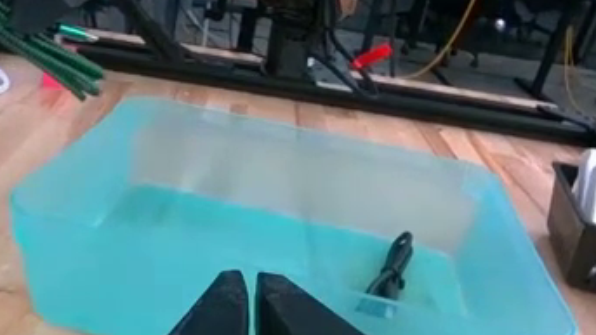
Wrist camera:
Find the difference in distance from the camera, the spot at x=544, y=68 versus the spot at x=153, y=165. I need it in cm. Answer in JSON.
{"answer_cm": 366.1}
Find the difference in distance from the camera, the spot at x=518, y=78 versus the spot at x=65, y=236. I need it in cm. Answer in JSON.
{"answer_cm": 383.9}
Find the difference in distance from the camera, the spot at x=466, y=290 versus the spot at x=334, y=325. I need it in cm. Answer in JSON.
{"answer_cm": 28.7}
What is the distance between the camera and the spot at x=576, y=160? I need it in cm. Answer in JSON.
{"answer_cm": 66.3}
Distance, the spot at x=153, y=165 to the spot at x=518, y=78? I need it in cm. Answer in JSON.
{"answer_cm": 401.3}
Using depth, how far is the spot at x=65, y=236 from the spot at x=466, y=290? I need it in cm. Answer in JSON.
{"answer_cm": 24.8}
